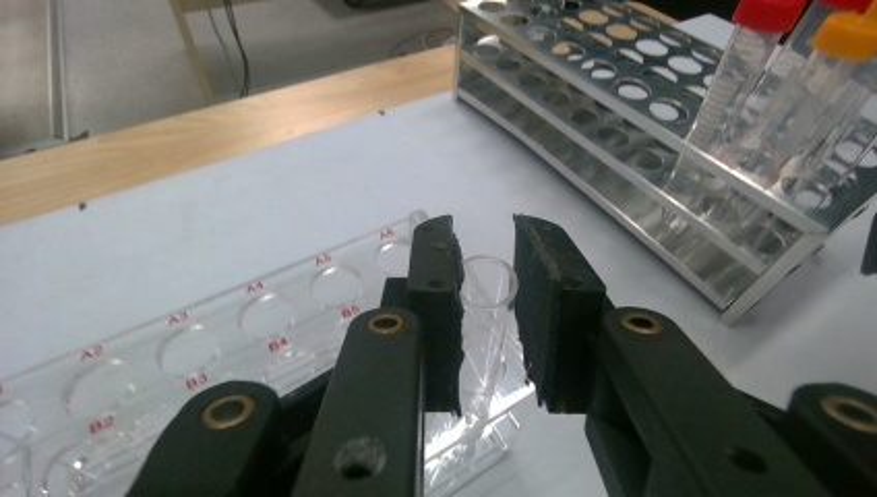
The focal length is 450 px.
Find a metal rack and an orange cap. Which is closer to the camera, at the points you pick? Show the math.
Metal rack: at (582, 75), depth ~ 24.3 cm
Orange cap: at (844, 38), depth ~ 17.0 cm
Depths: 17.0 < 24.3
Answer: orange cap
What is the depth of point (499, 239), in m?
0.261
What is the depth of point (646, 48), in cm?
26.4
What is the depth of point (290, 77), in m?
1.686
